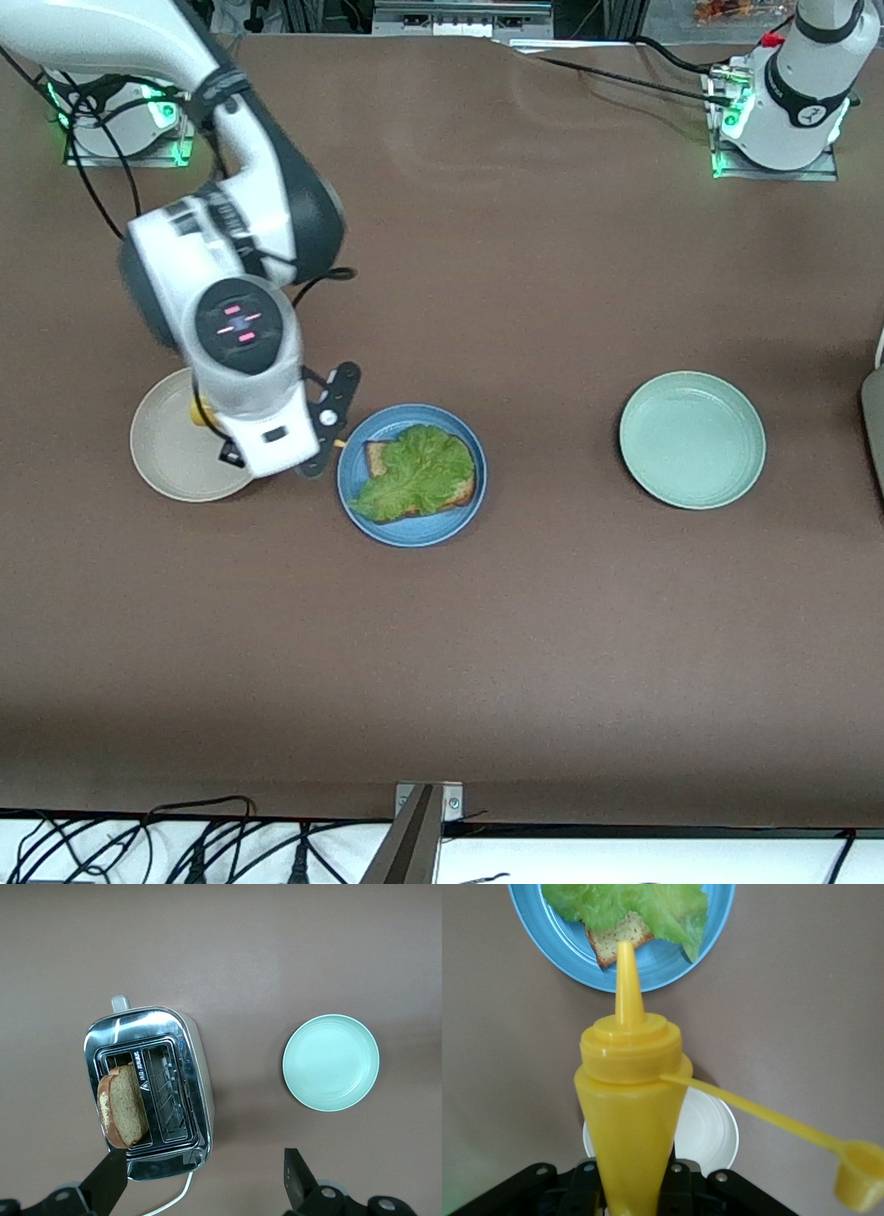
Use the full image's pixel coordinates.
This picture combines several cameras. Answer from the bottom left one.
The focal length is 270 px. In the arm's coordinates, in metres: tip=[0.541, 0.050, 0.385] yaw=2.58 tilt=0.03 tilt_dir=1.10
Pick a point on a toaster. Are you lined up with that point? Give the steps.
Toaster: pixel (196, 1092)
Spot straight below the gripper: (218, 1059)
Error right in the image ≈ -0.026 m
Error up in the image ≈ -0.020 m
Image right, in the arm's axes = (cos(yaw), sin(yaw)) = (cos(2.58), sin(2.58)) = (-0.846, 0.533)
Image up, in the arm's axes = (-sin(yaw), cos(yaw)) = (-0.533, -0.846)
Move = error right * image right + error up * image up = -0.026 * (-0.846, 0.533) + (-0.020) * (-0.533, -0.846) = (0.033, 0.003) m
New position = tip + move = (0.541, 0.050) + (0.033, 0.003) = (0.574, 0.053) m
Length of the move = sqrt(0.033^2 + 0.003^2) = 0.033 m
Lined up (within 0.02 m)? 0.033 >= 0.02, so no
